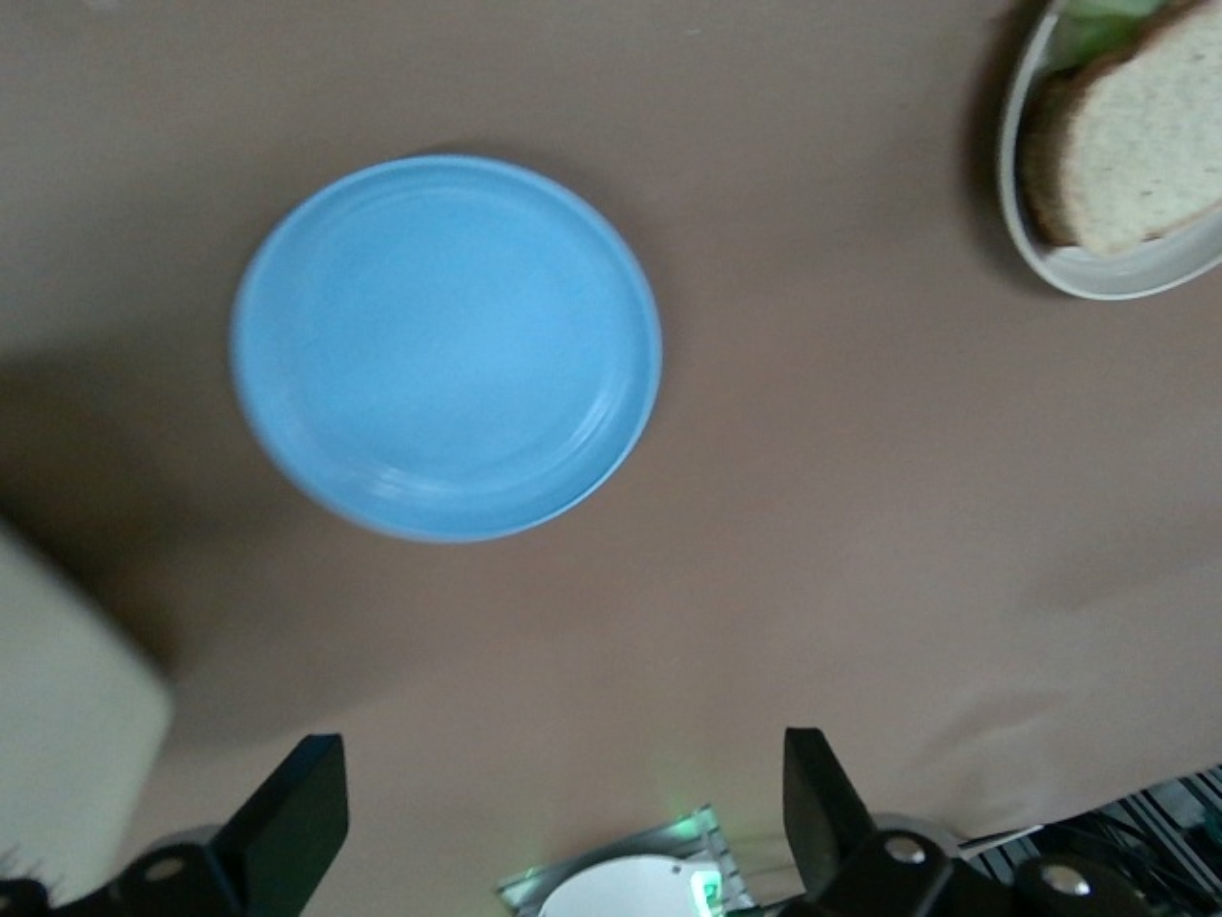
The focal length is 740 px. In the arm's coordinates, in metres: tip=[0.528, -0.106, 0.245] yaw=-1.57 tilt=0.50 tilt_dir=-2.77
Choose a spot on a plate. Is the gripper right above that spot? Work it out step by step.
Plate: at (447, 339)
Where the gripper would land: (498, 339)
Gap right in the image ≈ -0.024 m
Gap up in the image ≈ 0.003 m
Image right, in the arm's axes = (cos(yaw), sin(yaw)) = (cos(-1.57), sin(-1.57)) = (0.001, -1.000)
Image up, in the arm's axes = (-sin(yaw), cos(yaw)) = (1.000, 0.001)
Move = gap right × image right + gap up × image up = -0.024 × (0.001, -1.000) + 0.003 × (1.000, 0.001) = (0.003, 0.024) m
Target = tip + move = (0.528, -0.106) + (0.003, 0.024) = (0.531, -0.082) m
Length of the move = √(0.003² + 0.024²) = 0.024 m
Lined up (within 0.02 m)? 0.024 ≥ 0.02, so no
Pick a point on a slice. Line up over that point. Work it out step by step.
Slice: at (1121, 144)
Where the gripper would land: (498, 339)
Gap right in the image ≈ 0.306 m
Gap up in the image ≈ 0.083 m
Image right, in the arm's axes = (cos(yaw), sin(yaw)) = (cos(-1.57), sin(-1.57)) = (0.001, -1.000)
Image up, in the arm's axes = (-sin(yaw), cos(yaw)) = (1.000, 0.001)
Move = gap right × image right + gap up × image up = 0.306 × (0.001, -1.000) + 0.083 × (1.000, 0.001) = (0.083, -0.306) m
Target = tip + move = (0.528, -0.106) + (0.083, -0.306) = (0.611, -0.412) m
Length of the move = √(0.083² + (-0.306)²) = 0.317 m
Already lined up (within 0.02 m)? 0.317 ≥ 0.02, so no
